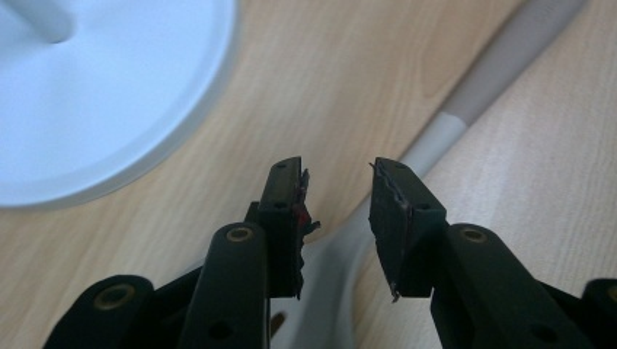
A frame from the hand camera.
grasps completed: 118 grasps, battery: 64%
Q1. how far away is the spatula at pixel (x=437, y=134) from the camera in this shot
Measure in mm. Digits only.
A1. 152

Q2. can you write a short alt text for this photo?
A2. a black robot gripper hovers over a utensil with a grey handle on a light wood surface, next to a round white object.

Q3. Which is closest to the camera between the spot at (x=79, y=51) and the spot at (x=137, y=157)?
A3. spot at (x=137, y=157)

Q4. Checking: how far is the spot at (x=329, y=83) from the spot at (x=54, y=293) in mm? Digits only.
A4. 169

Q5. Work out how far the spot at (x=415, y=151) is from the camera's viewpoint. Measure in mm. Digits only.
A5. 150

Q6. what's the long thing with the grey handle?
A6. looks like a spatula or similar kitchen utensil

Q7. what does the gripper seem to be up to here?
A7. probably reaching to pick up the utensil

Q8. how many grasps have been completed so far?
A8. 118 grasps

